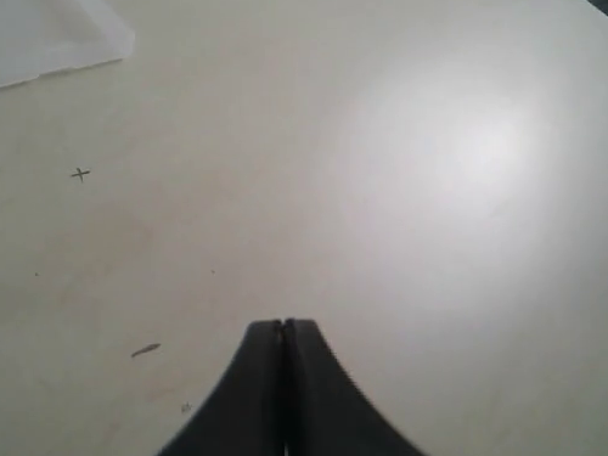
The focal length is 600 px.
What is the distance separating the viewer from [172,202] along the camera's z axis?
1.108ft

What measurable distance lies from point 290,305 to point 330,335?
0.088ft

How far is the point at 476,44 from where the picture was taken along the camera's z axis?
0.60 meters

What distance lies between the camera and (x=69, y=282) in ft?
0.94

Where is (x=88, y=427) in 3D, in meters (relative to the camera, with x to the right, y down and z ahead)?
(-0.091, 0.083, 0.252)

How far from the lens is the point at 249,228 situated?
13.79 inches

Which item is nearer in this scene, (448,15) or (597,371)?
(597,371)

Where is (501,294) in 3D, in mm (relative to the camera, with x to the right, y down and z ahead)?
(129, 44, 404)

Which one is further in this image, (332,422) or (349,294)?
(349,294)

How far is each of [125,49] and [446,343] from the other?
28.0 cm

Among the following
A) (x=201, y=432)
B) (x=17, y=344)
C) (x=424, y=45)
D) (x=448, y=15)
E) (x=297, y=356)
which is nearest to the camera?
(x=201, y=432)

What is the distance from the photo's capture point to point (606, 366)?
0.40 m

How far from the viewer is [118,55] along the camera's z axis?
39.0 centimetres

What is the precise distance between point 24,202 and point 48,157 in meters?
0.03

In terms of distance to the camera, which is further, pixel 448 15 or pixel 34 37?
pixel 448 15

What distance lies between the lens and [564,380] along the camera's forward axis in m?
0.38

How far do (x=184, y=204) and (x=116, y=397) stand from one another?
0.12 metres

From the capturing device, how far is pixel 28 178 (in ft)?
1.01

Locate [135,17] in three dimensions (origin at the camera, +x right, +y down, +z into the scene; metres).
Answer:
(-0.121, -0.151, 0.420)

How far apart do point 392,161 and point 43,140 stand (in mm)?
238

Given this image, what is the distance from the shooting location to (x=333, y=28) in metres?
0.52

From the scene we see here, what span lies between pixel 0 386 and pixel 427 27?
49.4 cm

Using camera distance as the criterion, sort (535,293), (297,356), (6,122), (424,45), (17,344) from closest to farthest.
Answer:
(297,356)
(17,344)
(6,122)
(535,293)
(424,45)
